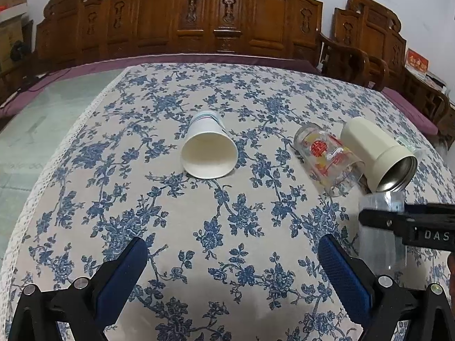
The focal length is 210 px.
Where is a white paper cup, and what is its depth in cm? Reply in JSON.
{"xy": [209, 154], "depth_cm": 25.8}
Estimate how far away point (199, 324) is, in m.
0.157
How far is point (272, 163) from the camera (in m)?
0.311
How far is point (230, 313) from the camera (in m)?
0.167
